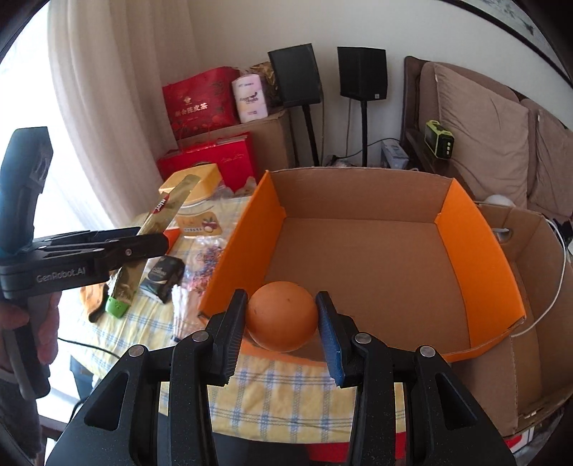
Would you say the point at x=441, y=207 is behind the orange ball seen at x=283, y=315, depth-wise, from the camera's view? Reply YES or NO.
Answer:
YES
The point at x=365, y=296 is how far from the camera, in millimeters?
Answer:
about 252 millimeters
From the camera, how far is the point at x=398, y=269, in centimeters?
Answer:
about 27.0 centimeters
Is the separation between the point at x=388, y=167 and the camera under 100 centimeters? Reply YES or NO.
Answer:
YES
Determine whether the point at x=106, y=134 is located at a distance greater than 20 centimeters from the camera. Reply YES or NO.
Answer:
YES
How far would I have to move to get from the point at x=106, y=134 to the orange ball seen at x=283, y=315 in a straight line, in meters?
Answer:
about 0.628 meters
